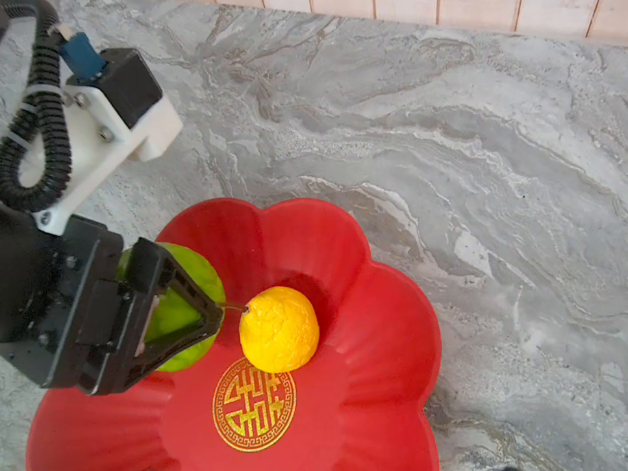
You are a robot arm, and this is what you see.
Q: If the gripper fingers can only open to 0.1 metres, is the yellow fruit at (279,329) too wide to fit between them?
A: no
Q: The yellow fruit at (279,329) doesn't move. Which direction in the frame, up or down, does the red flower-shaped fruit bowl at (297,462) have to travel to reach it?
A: up
